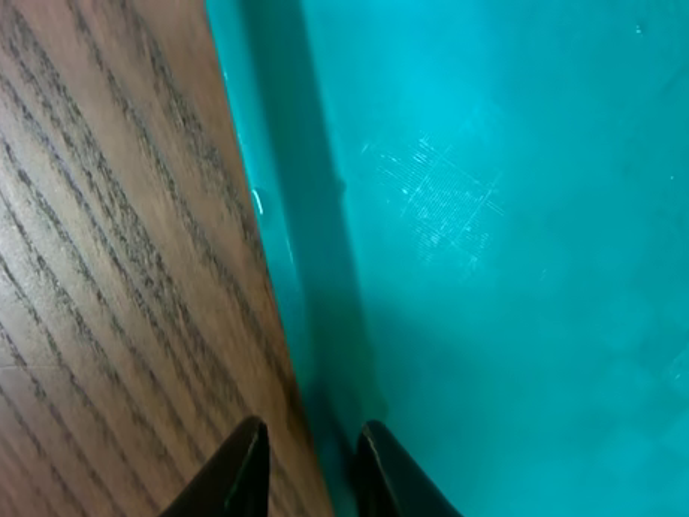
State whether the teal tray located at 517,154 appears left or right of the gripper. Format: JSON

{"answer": "right"}

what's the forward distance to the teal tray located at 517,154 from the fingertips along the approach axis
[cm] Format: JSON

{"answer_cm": 2.4}

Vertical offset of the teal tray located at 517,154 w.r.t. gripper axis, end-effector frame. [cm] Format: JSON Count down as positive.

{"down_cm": -5.2}

